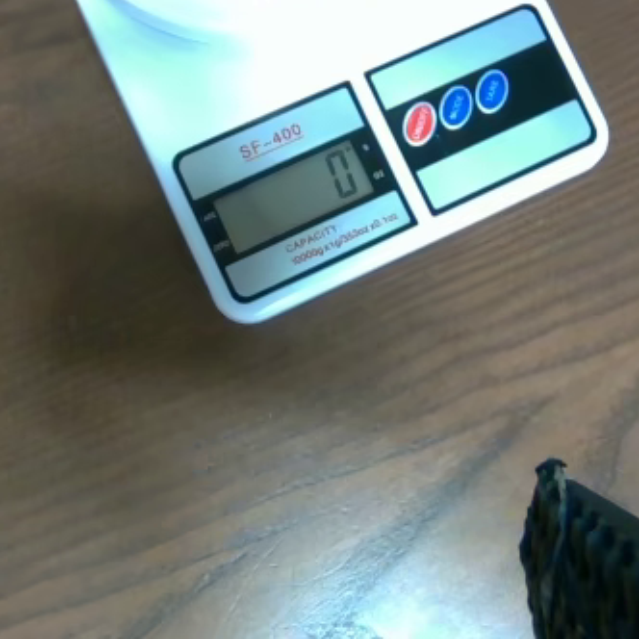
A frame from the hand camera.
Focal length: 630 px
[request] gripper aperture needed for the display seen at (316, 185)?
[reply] 0.020 metres
